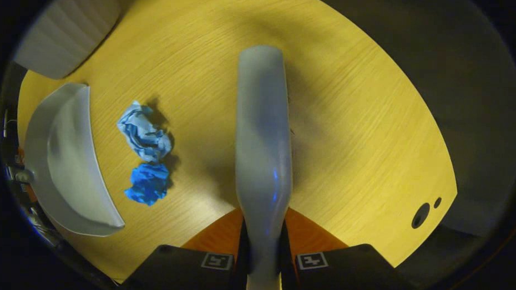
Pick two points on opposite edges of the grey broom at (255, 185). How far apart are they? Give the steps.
True span: about 3.3 cm
Opposite edges: (235, 186), (291, 185)
Span in the image = sqrt((291 - 235)^2 + (186 - 185)^2) = 56 px
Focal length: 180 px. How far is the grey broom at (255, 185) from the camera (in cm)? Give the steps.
Distance = focal length * true span / span in the image = 180 * 3.3 / 56 = 10.6 cm
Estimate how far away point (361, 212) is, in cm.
15.7
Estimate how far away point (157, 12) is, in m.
0.16
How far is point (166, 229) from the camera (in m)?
0.14
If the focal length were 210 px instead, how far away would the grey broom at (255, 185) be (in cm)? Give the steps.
Distance = focal length * true span / span in the image = 210 * 3.3 / 56 = 12.4 cm
